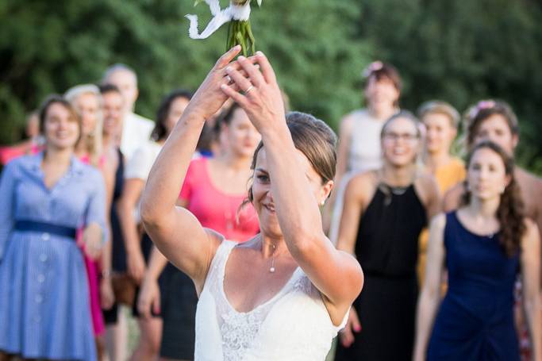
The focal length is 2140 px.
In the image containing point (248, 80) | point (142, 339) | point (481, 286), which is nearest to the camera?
point (248, 80)

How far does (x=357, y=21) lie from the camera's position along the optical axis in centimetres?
7081

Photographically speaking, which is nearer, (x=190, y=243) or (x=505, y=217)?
(x=190, y=243)

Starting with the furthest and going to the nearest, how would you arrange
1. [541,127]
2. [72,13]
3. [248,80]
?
[541,127]
[72,13]
[248,80]

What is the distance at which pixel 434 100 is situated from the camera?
2733 inches

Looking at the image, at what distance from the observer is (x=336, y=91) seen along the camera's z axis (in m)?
59.7

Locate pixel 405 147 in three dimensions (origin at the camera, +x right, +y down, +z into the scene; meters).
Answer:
(0.84, -0.20, 13.42)

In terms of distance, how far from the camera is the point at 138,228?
16119mm

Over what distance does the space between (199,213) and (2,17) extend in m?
33.6

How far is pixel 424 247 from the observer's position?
1451 cm

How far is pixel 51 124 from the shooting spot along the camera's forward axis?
14270 mm

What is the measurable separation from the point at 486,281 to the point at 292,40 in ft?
156

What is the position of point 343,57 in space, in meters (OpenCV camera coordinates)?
(2.08, -3.55, 61.71)

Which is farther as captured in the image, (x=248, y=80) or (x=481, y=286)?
(x=481, y=286)

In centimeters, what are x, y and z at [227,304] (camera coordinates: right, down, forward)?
(-13, 38, 653)

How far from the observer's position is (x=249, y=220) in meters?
12.0

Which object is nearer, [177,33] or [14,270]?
[14,270]

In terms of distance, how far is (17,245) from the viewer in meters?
13.9

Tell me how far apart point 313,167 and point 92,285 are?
848cm

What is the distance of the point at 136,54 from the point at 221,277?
143 feet

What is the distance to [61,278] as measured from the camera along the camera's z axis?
14.1 metres

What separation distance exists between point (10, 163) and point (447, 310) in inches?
129

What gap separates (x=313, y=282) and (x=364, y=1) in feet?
210
